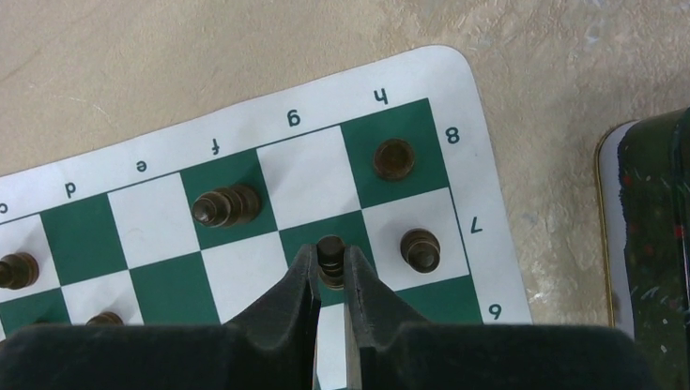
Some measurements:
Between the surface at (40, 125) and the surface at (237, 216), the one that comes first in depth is the surface at (237, 216).
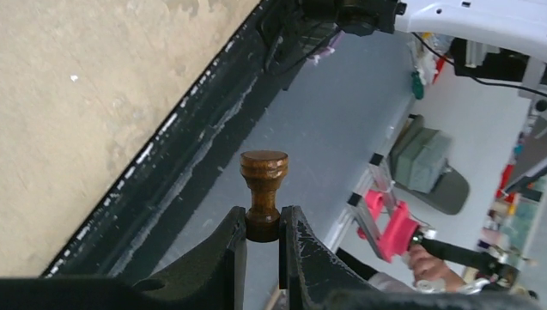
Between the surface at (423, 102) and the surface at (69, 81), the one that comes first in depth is the surface at (69, 81).
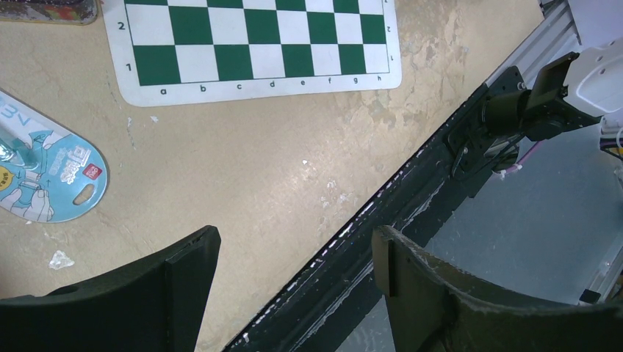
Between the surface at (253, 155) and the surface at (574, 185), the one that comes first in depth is the surface at (253, 155).
